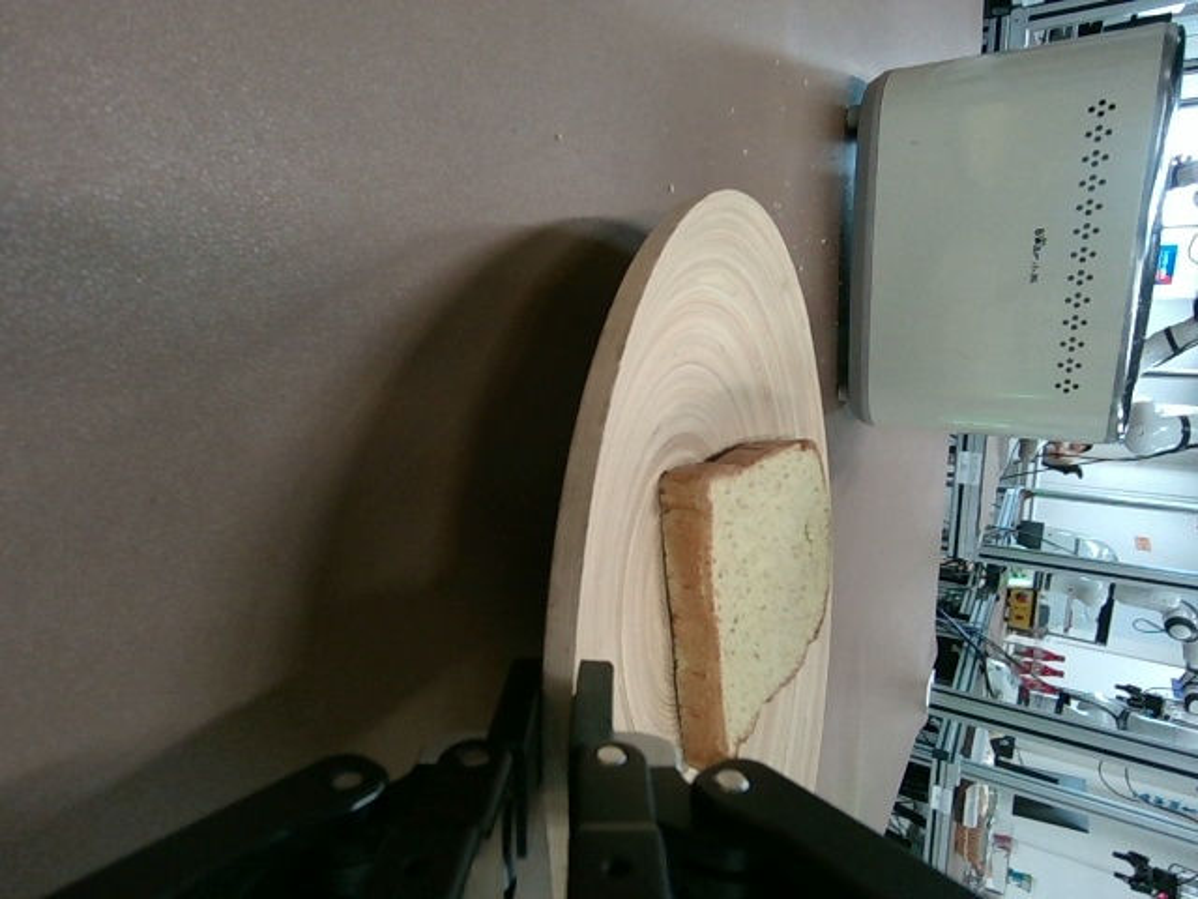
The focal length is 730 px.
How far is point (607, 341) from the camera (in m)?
0.173
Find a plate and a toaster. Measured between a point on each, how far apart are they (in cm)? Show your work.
Plate: at (730, 356), depth ~ 26.9 cm
Toaster: at (993, 225), depth ~ 45.0 cm
Offset in the image plane ~ 22.3 cm
Depth offset = 45.0 - 26.9 = 18.1 cm
Straight-line distance = sqrt(offset in the image plane**2 + depth offset**2) = sqrt(22.3**2 + 18.1**2) = 28.7 cm
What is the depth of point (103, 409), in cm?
12.3
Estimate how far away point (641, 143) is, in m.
0.264
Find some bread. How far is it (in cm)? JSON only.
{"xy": [770, 562], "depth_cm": 28.2}
